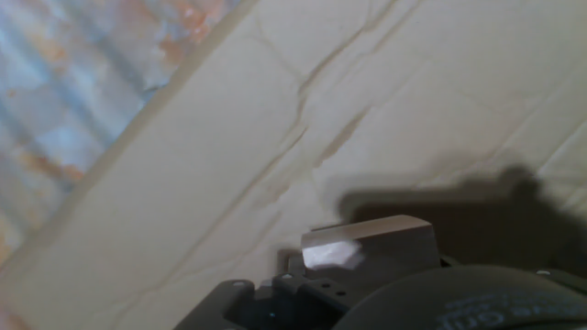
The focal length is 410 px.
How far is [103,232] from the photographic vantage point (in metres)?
0.303

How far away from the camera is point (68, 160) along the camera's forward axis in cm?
30.7

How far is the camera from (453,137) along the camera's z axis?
297mm

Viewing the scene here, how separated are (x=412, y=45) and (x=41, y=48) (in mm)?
269

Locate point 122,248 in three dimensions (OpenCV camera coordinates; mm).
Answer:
(-129, 60, 304)

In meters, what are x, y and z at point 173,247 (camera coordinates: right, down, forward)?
(-0.092, 0.059, 0.303)

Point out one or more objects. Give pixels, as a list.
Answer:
- block (368,247)

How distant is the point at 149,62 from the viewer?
30.3 cm

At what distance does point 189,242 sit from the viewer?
30.3 centimetres

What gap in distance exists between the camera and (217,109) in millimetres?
298

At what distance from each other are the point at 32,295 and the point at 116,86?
16.7cm

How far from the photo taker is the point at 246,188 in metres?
0.301

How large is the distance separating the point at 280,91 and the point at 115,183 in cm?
13.7

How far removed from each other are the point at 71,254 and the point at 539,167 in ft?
1.129

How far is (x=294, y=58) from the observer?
0.969ft
